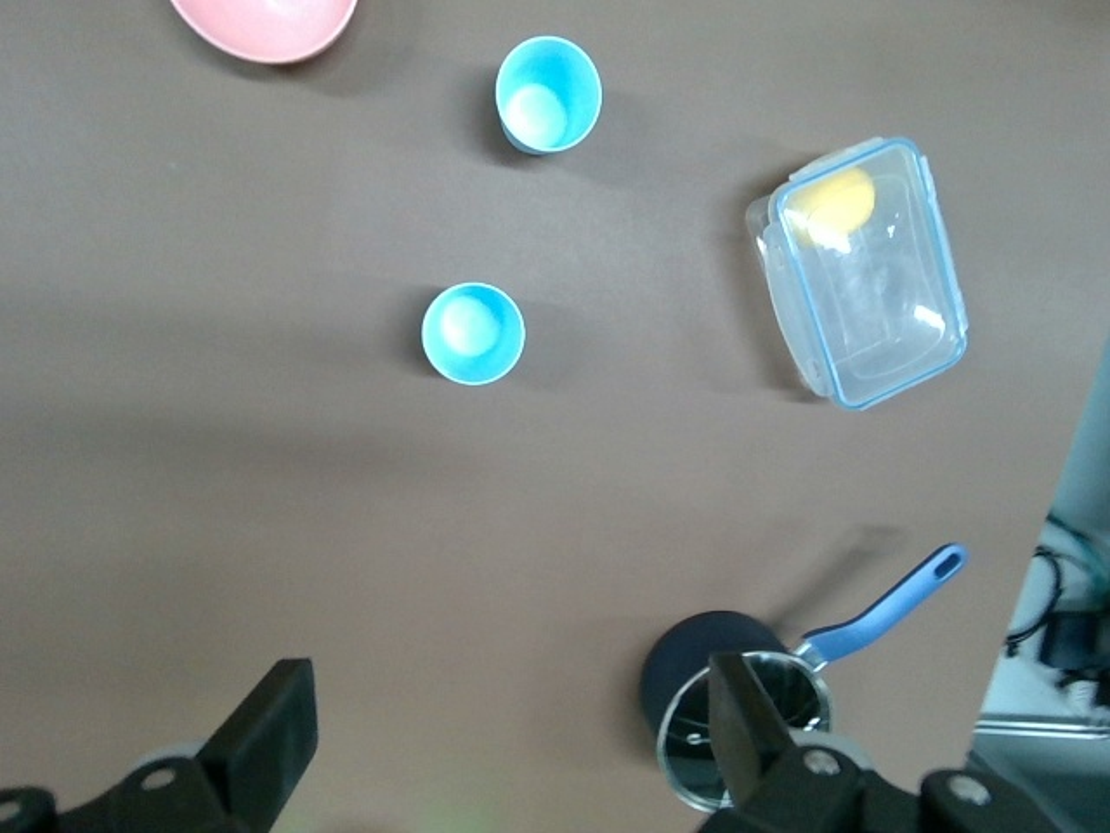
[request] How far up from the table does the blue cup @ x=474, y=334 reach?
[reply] Around 51 mm.
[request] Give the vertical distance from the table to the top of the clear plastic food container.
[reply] Around 70 mm.
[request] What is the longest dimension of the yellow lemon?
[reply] Around 75 mm.
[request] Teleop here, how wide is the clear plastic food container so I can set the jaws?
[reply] Around 157 mm.
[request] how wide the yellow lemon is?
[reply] Around 51 mm.
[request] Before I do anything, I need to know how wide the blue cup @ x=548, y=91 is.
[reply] Around 83 mm.
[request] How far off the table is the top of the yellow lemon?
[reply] Around 56 mm.
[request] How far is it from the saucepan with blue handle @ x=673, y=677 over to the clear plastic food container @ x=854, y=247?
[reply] Around 414 mm.
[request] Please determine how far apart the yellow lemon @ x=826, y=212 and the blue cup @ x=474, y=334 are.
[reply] Around 311 mm.
